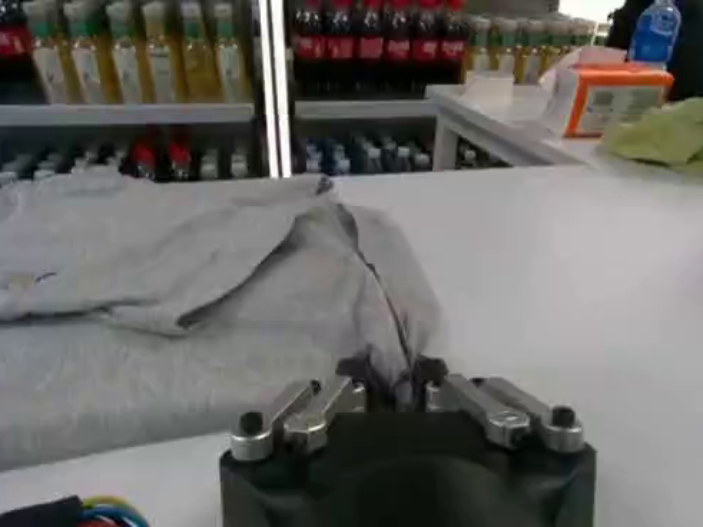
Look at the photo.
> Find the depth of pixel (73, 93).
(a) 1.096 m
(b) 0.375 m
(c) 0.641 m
(a)
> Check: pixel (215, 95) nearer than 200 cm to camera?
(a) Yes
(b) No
(a)
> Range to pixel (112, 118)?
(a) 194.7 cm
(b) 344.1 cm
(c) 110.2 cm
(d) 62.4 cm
(c)
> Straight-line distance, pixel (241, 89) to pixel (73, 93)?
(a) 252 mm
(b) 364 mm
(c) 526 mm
(b)
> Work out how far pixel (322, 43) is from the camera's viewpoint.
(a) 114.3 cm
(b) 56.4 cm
(a)
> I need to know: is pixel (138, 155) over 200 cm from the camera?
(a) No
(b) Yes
(a)
